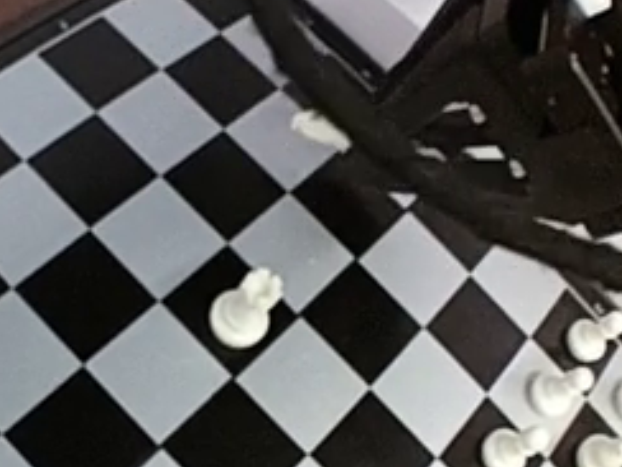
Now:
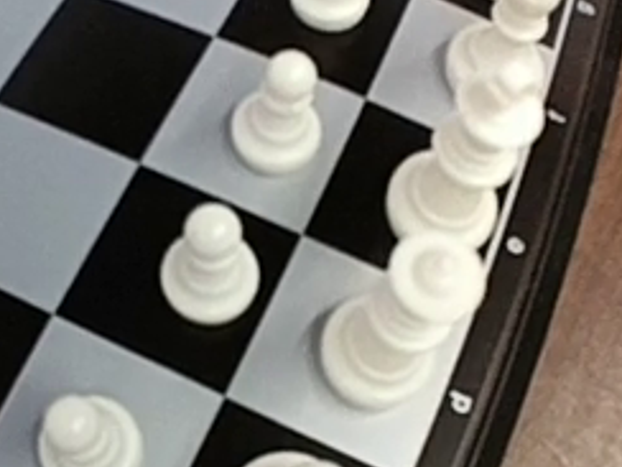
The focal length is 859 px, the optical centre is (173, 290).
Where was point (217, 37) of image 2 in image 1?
[438, 459]
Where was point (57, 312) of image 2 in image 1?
out of view
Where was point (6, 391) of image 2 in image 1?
out of view
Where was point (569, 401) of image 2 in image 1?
out of view
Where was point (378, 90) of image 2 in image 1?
out of view
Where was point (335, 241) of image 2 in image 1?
out of view
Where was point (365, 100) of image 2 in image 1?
out of view
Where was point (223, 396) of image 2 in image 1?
out of view
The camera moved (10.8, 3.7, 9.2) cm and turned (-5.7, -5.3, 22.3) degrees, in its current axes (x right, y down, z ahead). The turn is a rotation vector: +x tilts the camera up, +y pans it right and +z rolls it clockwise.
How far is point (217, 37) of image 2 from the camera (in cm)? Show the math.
Match in image 1: (438, 459)
Lens distortion: too large to triangulate
Estimated depth ~ 16.2 cm
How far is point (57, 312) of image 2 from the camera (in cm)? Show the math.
Match in image 1: out of view, so can't triangulate
Estimated depth ~ 14.3 cm
